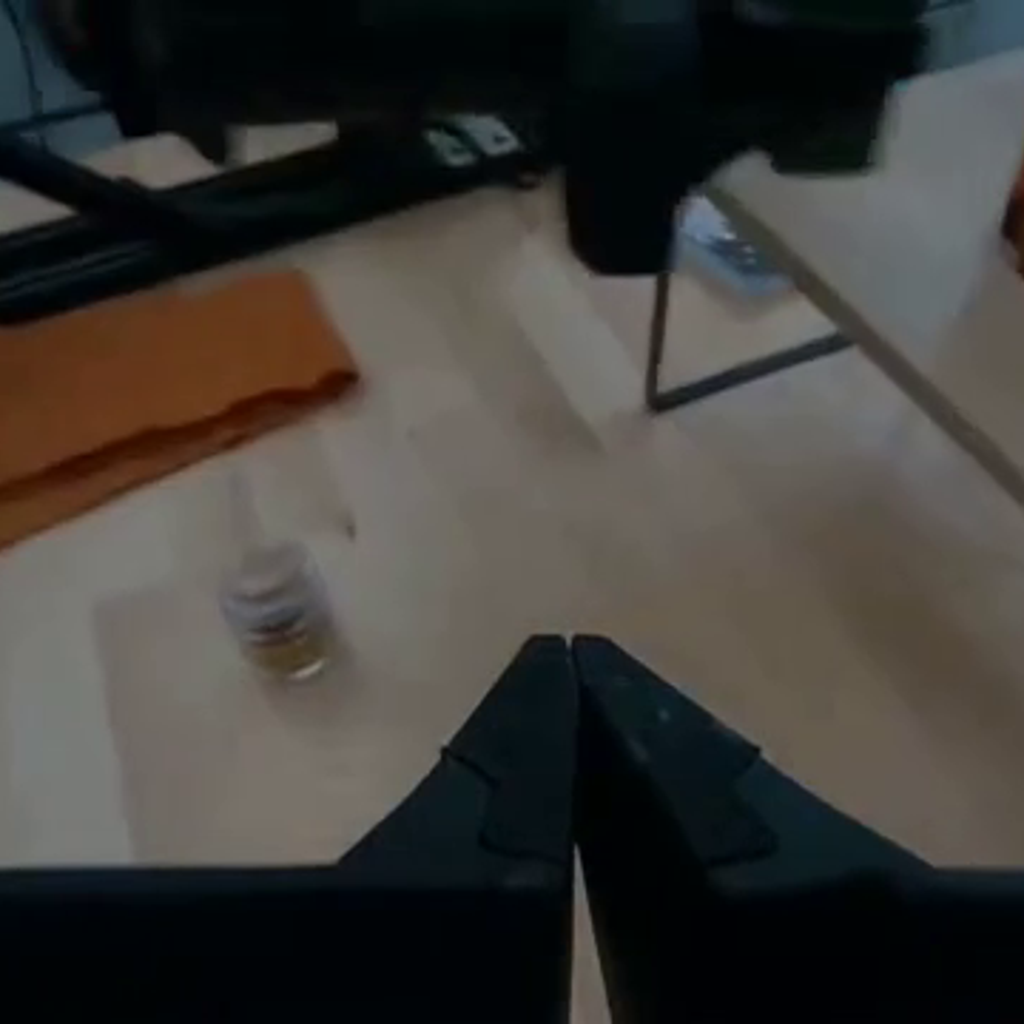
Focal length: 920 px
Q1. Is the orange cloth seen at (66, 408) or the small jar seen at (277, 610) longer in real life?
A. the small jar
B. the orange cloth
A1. B

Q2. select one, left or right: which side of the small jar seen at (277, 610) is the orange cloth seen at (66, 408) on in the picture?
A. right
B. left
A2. B

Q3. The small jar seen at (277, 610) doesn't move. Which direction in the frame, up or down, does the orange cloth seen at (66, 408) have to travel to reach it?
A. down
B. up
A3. A

